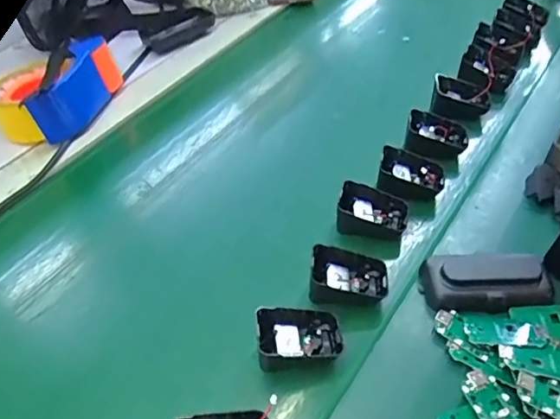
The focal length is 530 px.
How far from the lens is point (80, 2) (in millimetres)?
882

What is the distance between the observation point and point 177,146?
0.63 meters

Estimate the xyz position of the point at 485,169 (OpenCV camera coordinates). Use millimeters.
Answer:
(221, -43, 567)

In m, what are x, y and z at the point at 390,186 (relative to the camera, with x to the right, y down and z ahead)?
(0.112, -0.023, 0.533)

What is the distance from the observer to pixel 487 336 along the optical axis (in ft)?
1.37

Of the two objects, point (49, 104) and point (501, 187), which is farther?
point (49, 104)

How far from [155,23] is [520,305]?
0.69m

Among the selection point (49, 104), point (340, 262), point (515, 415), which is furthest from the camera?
point (49, 104)

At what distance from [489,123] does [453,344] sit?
0.33m

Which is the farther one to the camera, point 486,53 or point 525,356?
point 486,53

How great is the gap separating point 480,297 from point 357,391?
0.13 metres

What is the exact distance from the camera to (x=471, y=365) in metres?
0.40

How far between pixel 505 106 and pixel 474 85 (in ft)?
0.18

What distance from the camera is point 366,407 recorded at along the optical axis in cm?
40.1

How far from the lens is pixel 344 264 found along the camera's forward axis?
47.0 centimetres

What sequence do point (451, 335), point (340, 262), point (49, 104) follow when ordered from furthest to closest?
point (49, 104), point (340, 262), point (451, 335)

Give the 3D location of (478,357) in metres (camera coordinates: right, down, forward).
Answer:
(0.155, 0.116, 0.407)

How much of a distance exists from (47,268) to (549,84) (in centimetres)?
63.0

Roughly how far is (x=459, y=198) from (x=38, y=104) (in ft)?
1.54

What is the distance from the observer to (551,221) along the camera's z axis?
20.13 inches

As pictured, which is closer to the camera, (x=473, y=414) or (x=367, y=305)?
(x=473, y=414)

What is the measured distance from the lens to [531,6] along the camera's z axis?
761 mm

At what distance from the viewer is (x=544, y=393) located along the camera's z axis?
14.90 inches
